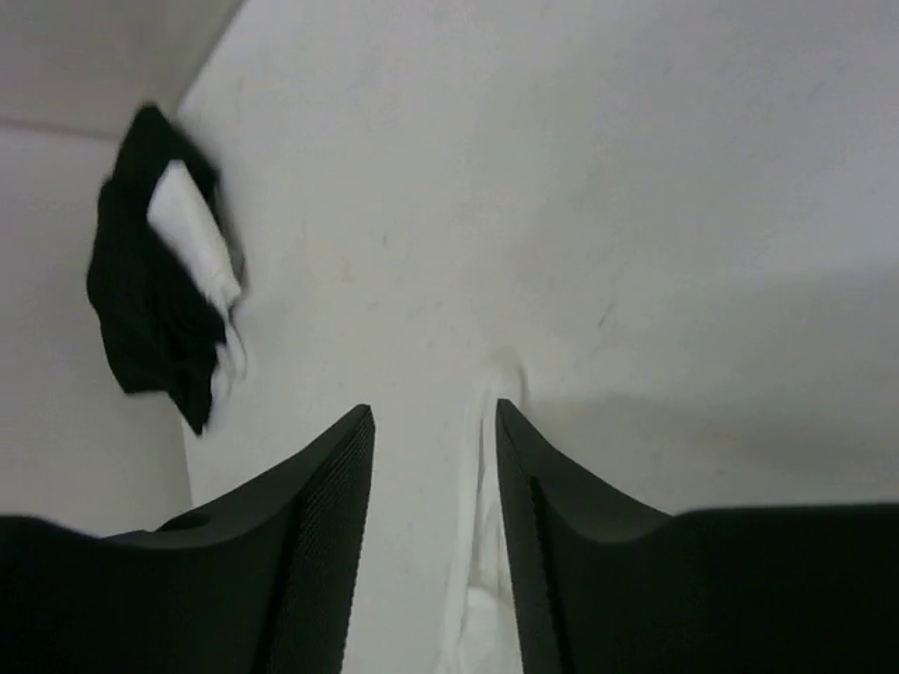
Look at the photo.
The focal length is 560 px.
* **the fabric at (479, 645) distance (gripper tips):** 159 mm
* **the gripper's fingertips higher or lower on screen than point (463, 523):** higher
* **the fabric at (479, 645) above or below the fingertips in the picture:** below
